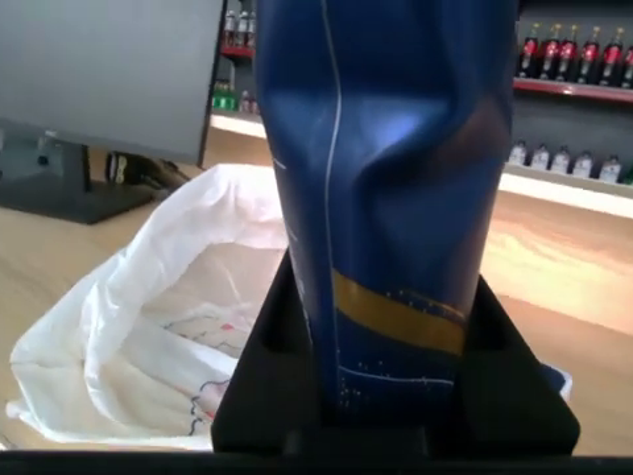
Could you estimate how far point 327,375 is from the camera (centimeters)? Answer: roughly 6.8 centimeters
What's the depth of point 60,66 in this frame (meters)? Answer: roughly 0.690 meters
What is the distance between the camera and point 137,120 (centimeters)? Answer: roughly 67.2 centimeters
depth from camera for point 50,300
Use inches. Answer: roughly 17.7 inches
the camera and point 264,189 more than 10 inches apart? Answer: yes
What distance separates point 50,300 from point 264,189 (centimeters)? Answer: roughly 24.6 centimeters
